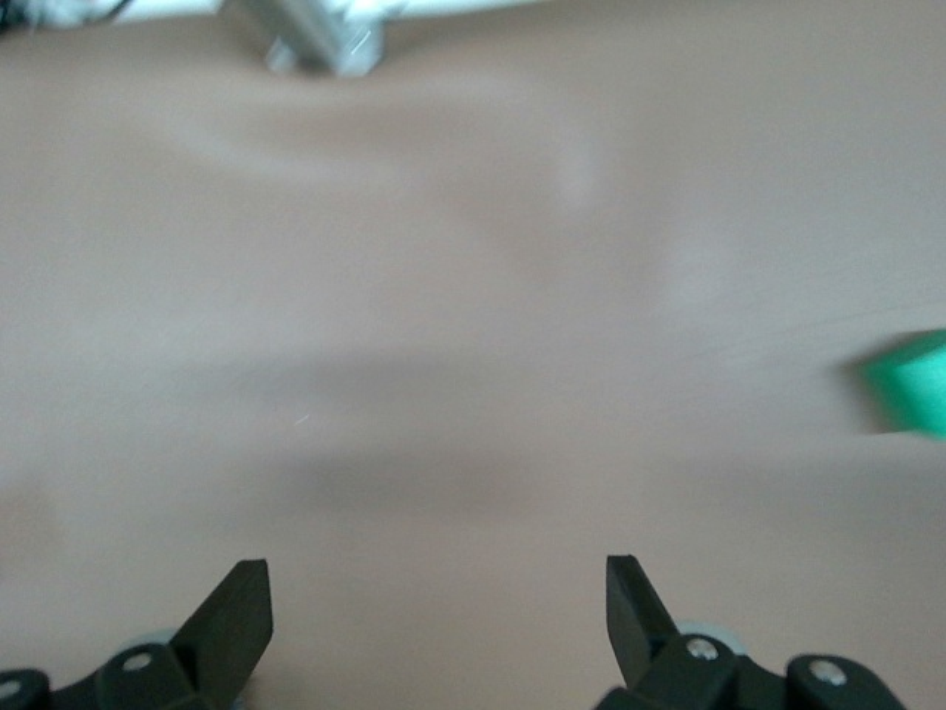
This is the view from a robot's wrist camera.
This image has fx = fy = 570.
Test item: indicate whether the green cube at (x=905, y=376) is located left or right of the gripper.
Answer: right
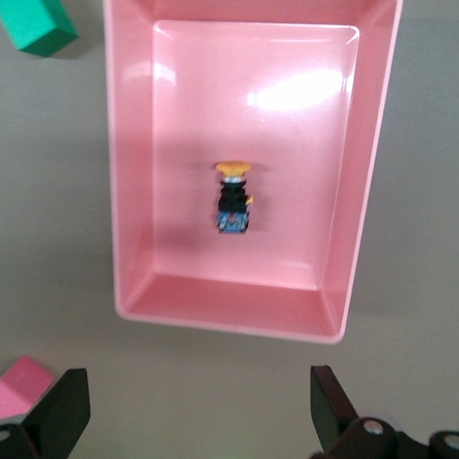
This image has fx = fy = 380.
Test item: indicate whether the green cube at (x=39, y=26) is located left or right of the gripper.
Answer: left
